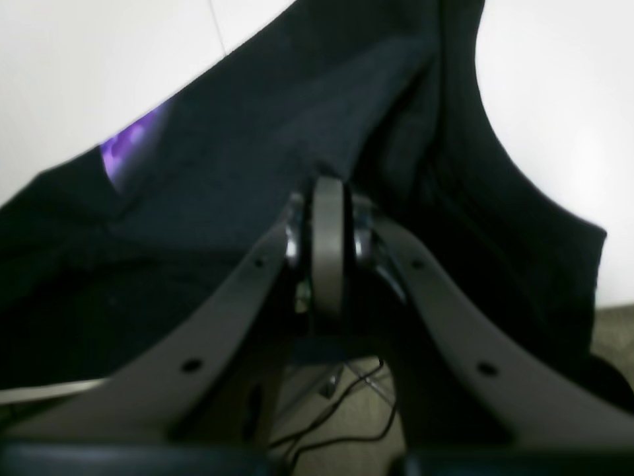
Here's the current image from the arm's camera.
Prompt: Can you tell how far pixel (381, 152) is from the camera?
Response: 19.4 centimetres

Prompt: pixel (85, 106) or pixel (522, 205) nearer to camera
Response: pixel (522, 205)

Prompt: Give the depth of pixel (43, 115) relative to the camera.
Response: 32.0 centimetres

Prompt: From where the camera stands, is pixel (486, 174) or pixel (291, 62) closer?
Response: pixel (486, 174)

Prompt: How far does the camera sit from pixel (220, 142)?
Response: 23.3 centimetres

Prompt: How far from pixel (291, 62) is pixel (486, 174)?
Response: 12.9 centimetres

